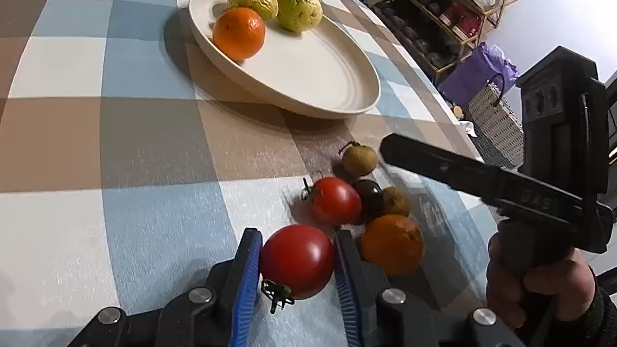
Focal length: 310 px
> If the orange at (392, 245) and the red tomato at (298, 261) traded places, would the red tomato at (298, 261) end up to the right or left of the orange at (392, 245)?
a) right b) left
a
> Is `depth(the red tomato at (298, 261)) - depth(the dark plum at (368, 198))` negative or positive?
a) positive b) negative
b
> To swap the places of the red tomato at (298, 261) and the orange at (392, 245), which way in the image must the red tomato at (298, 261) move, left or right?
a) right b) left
a
